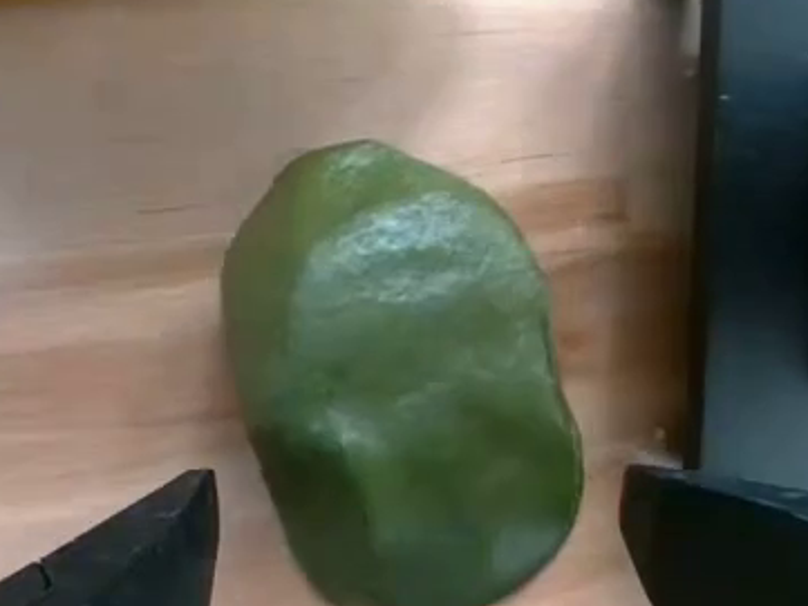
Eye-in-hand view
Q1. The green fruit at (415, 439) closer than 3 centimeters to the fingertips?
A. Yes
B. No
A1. A.

